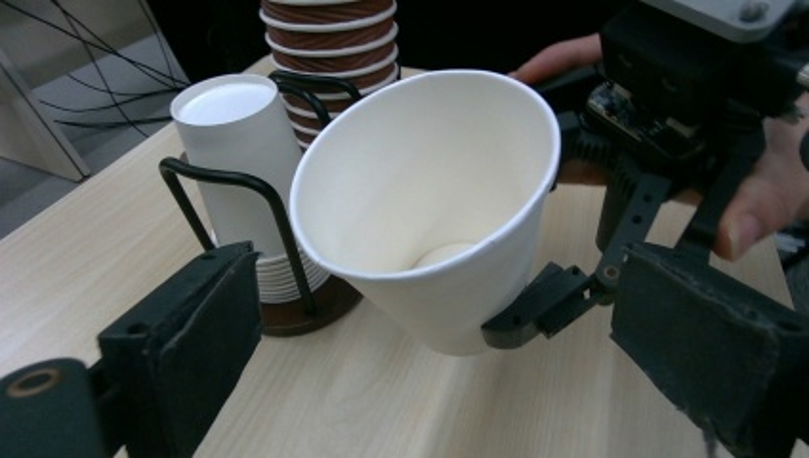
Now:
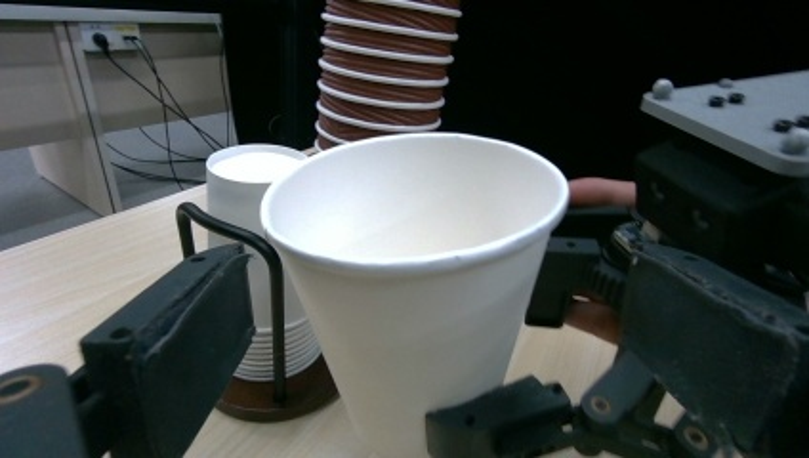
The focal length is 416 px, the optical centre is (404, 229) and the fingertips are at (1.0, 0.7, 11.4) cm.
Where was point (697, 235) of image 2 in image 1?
[667, 96]
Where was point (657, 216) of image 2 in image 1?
[627, 80]
